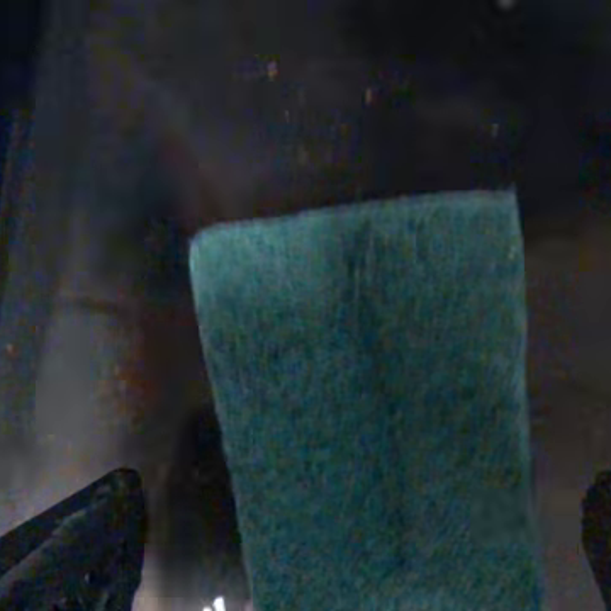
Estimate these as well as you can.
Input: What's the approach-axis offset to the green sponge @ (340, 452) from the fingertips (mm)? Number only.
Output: 17
